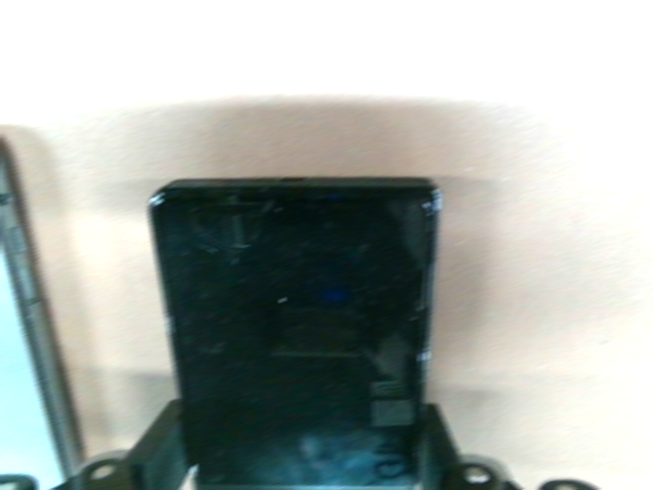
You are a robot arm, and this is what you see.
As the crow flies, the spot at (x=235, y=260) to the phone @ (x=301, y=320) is 2.3 centimeters.
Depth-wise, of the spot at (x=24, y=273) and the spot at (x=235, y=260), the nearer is the spot at (x=235, y=260).
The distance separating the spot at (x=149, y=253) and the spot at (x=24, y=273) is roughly 4.2 centimeters.
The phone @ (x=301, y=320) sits 12.3 centimeters from the camera.
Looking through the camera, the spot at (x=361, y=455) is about 13.4 centimeters away.
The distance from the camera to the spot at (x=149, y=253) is 14.2 centimeters.
